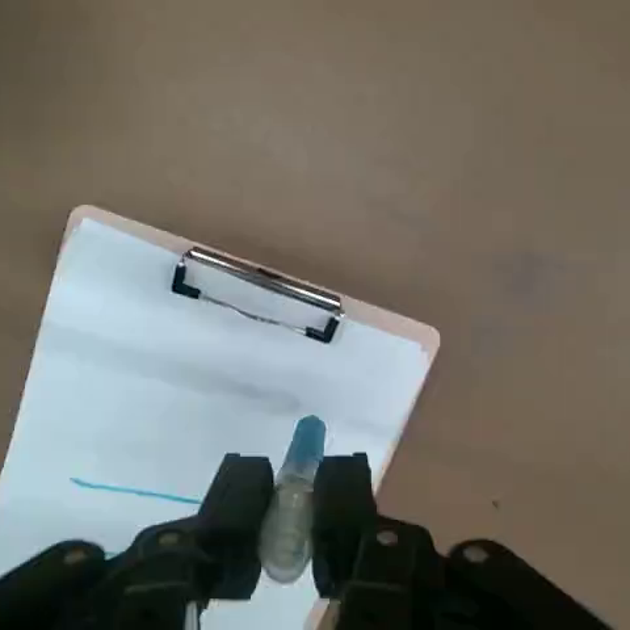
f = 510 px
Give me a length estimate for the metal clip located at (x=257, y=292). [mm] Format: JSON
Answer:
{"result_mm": 98}
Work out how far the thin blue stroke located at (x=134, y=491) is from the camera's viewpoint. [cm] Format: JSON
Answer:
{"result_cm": 30.9}
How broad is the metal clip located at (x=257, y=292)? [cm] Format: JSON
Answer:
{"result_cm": 2.8}
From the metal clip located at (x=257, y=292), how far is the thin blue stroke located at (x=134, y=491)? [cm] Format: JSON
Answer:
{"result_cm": 14.6}
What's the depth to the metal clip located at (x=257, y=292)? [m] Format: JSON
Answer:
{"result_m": 0.288}
